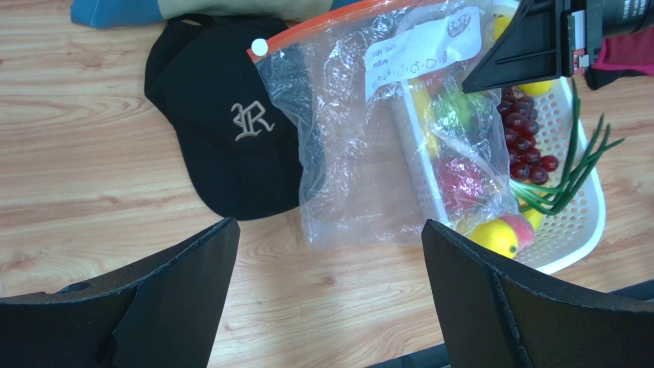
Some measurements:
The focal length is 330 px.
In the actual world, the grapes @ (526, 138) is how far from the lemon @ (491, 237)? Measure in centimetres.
13.2 cm

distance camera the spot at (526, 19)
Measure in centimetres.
28.3 cm

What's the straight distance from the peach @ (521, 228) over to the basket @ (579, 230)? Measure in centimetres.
14.0 cm

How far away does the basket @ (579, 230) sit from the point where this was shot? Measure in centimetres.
43.7 cm

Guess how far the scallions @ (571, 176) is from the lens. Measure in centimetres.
42.5 cm

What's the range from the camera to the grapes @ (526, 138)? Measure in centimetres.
38.5 cm

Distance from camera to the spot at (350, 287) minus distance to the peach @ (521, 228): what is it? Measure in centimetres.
6.3 cm

